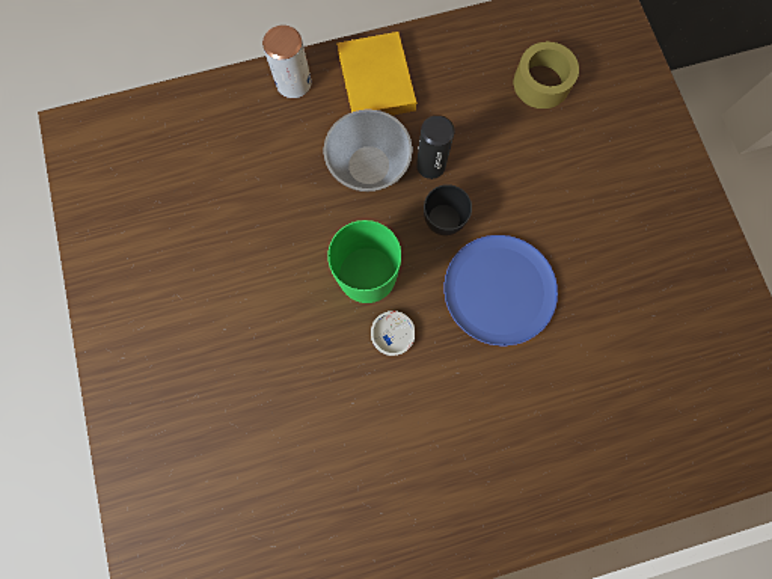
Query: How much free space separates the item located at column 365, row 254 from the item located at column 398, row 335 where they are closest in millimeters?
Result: around 24 mm
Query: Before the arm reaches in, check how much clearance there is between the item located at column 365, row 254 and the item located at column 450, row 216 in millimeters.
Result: around 75 mm
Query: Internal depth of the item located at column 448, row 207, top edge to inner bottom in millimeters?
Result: around 60 mm
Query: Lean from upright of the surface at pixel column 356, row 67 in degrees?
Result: around 90°
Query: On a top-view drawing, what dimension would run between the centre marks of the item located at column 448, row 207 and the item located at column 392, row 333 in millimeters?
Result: around 224 mm
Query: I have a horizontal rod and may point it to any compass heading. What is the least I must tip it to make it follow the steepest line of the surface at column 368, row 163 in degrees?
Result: around 0°
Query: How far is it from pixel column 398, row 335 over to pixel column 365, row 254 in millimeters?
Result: around 154 mm
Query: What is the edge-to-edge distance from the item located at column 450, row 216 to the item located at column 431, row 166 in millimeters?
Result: around 39 mm
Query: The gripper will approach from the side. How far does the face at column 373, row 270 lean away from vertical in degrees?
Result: around 90°
